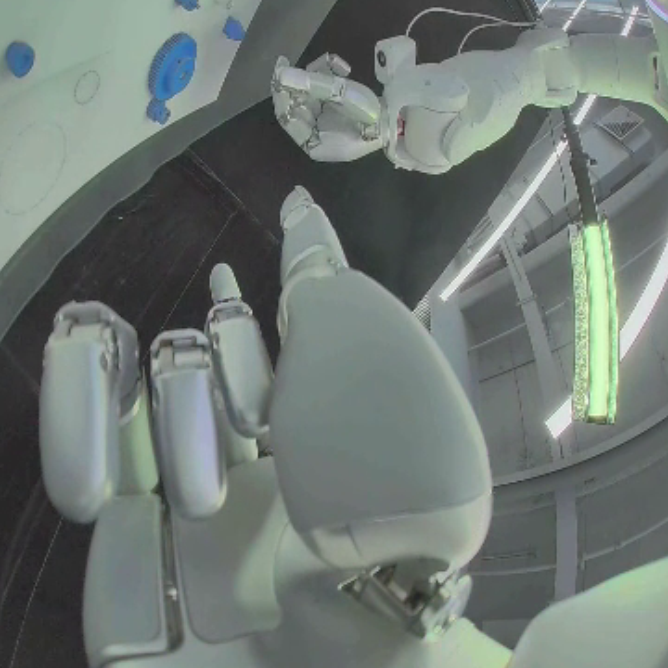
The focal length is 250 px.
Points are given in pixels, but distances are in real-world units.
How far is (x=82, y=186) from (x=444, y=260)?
147.1 cm

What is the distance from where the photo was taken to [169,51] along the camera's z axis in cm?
13.2

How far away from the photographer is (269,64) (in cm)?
39.0

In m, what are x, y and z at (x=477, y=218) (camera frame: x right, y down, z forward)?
(0.789, -0.477, 1.191)

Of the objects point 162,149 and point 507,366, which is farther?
point 507,366

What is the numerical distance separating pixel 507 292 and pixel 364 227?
2311 millimetres

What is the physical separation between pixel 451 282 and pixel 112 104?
9.208 ft

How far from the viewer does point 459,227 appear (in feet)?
4.01

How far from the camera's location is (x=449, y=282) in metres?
2.53

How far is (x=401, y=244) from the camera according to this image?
48.66 inches

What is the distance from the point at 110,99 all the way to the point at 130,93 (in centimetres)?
2.7

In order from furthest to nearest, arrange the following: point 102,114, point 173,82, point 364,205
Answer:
1. point 364,205
2. point 173,82
3. point 102,114

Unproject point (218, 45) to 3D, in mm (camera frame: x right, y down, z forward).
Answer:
(-134, -284, 203)

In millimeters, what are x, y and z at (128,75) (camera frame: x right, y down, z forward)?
(-168, -173, 117)

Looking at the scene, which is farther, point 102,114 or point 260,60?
point 260,60

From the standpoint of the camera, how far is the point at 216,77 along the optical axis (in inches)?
10.01

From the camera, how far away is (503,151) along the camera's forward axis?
1.02 metres

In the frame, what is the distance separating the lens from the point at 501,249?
2.50 m

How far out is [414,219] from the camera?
116.8 centimetres

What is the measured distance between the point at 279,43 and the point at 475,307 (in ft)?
10.12

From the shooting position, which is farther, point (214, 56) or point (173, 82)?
point (214, 56)

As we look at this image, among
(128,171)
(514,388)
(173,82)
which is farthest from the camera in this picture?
(514,388)

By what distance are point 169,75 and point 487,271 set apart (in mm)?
3277
